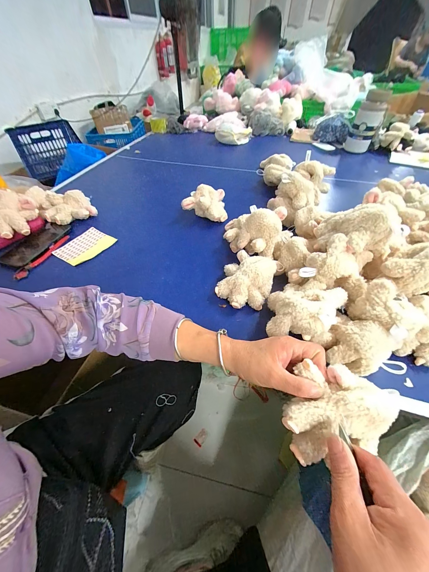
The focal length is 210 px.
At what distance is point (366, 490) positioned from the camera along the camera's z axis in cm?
19.2

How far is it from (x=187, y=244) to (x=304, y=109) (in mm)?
1214

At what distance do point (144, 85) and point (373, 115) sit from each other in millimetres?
2274

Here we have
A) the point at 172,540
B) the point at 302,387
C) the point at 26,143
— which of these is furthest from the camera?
the point at 26,143

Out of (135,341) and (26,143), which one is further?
(26,143)

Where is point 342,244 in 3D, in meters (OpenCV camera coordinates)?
(0.207, -0.067, 0.340)

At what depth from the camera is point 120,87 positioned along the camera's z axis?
2006 millimetres

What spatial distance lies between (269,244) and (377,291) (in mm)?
214

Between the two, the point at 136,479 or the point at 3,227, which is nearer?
the point at 3,227

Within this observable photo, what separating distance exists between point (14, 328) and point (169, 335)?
17.0cm

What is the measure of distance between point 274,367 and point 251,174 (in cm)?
72.7

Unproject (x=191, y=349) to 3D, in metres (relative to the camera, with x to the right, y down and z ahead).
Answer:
(-0.033, 0.092, 0.302)

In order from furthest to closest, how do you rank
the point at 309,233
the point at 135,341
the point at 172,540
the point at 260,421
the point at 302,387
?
1. the point at 260,421
2. the point at 172,540
3. the point at 309,233
4. the point at 135,341
5. the point at 302,387

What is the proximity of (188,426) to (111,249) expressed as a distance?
0.641 meters

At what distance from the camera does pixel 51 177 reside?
1252 millimetres

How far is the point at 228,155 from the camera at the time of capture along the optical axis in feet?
2.893

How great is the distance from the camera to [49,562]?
0.240 metres

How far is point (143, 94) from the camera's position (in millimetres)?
1969

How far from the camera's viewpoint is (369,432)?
24.2 centimetres

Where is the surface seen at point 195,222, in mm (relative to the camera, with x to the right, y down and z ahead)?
(-53, -179, 595)

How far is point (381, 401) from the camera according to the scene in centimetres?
23.0

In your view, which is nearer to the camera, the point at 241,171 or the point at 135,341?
the point at 135,341

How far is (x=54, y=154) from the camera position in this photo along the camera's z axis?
3.913ft
